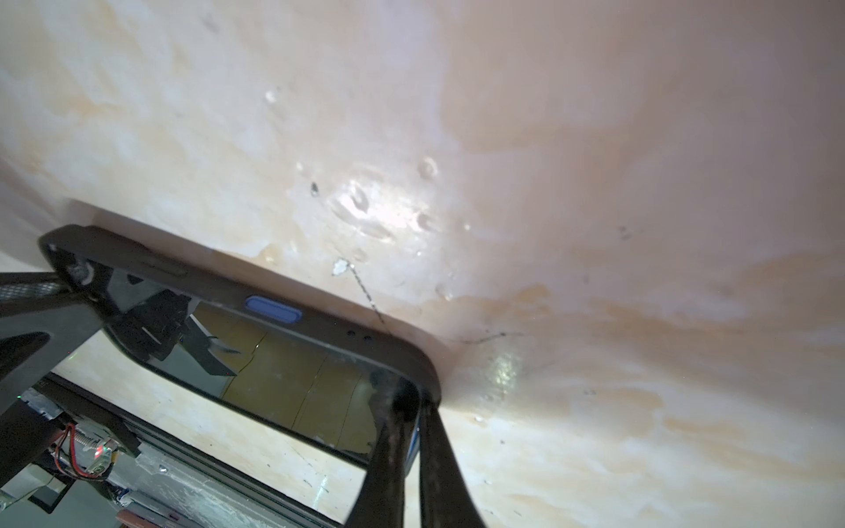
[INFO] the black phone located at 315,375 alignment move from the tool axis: Left by 0.028 metres, then up by 0.014 metres
